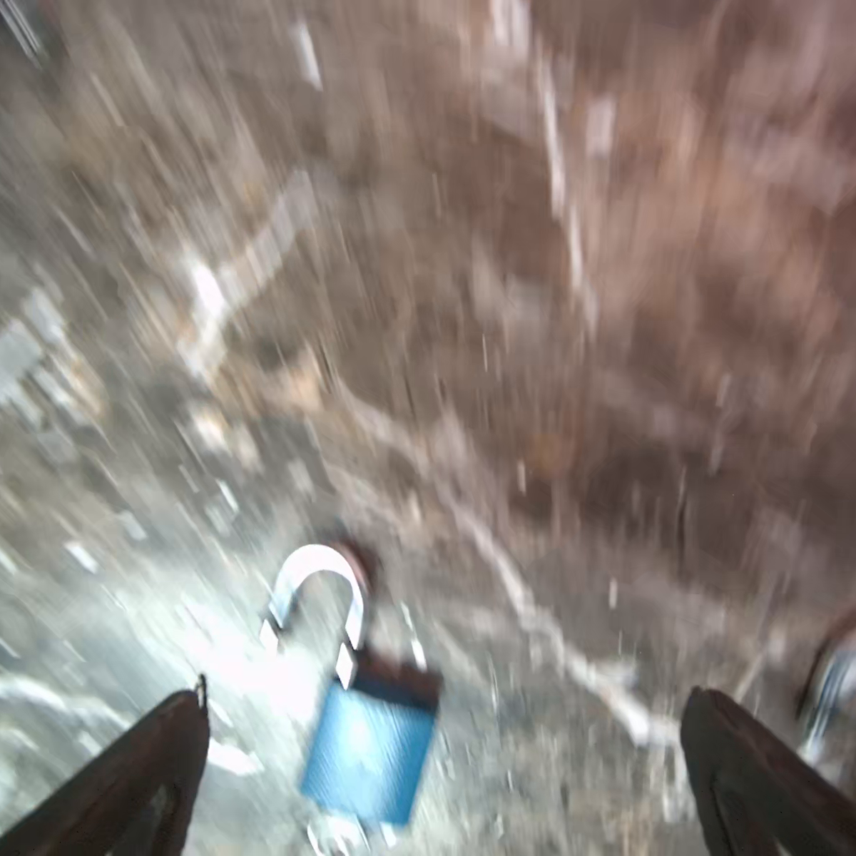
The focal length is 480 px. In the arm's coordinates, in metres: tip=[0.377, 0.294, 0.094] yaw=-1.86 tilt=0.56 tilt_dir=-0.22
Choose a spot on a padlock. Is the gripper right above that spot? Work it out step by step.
Padlock: at (374, 732)
Going straight down, the gripper lands at: (447, 626)
Error right in the picture ≈ -0.022 m
Error up in the picture ≈ -0.026 m
Picture right, in the arm's axes = (cos(yaw), sin(yaw)) = (cos(-1.86), sin(-1.86)) = (-0.285, -0.958)
Picture up, in the arm's axes = (-sin(yaw), cos(yaw)) = (0.958, -0.285)
Move = error right · picture right + error up · picture up = -0.022 · (-0.285, -0.958) + (-0.026) · (0.958, -0.285) = (-0.019, 0.028) m
Goal = tip + move = (0.377, 0.294) + (-0.019, 0.028) = (0.358, 0.322) m
Distance to move = √((-0.019)² + 0.028²) = 0.034 m
Lined up (within 0.02 m)? 0.034 ≥ 0.02, so no
